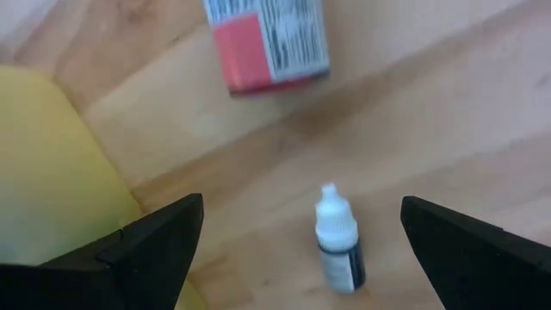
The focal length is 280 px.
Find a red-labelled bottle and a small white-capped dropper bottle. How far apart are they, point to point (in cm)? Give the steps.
Red-labelled bottle: pixel (269, 39), depth ≈ 7.5 cm
Small white-capped dropper bottle: pixel (337, 244), depth ≈ 11.7 cm
Gap across the image ≈ 7.4 cm
Depth gap = 11.7 − 7.5 = 4.2 cm
Straight-line distance = √(gap across the image² + depth gap²) = √(7.4² + 4.2²) = 8.5 cm
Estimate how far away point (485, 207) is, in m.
0.119
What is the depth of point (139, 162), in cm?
14.0
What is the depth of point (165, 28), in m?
0.112
